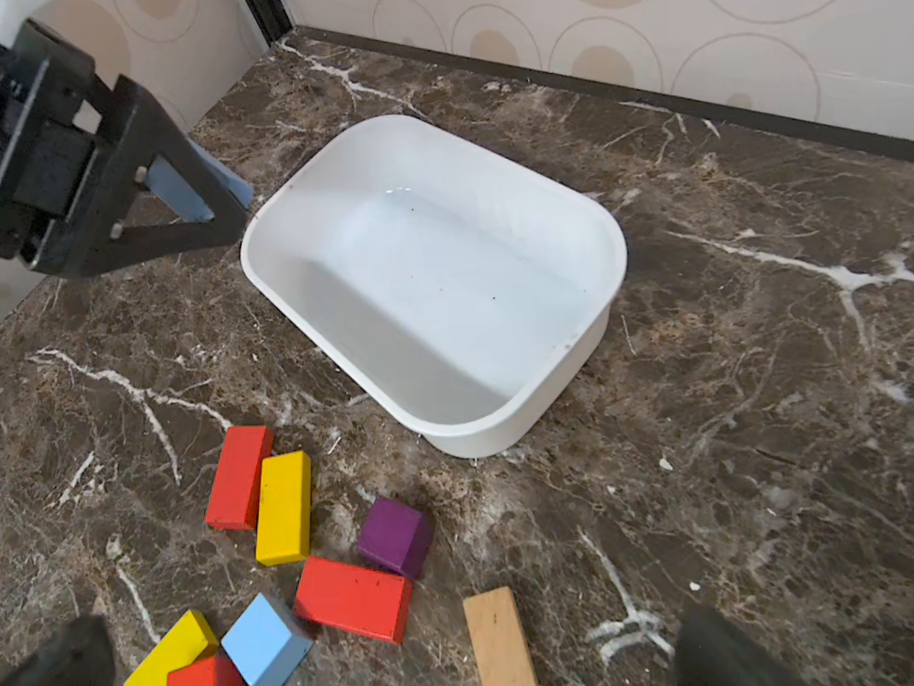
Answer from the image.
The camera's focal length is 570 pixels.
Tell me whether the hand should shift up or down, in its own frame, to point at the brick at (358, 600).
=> Down.
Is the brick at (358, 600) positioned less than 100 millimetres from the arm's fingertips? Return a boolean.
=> False
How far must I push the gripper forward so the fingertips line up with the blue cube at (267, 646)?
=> Approx. 129 millimetres.
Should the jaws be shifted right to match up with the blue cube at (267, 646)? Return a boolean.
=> False
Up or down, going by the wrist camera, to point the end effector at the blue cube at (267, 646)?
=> Down.
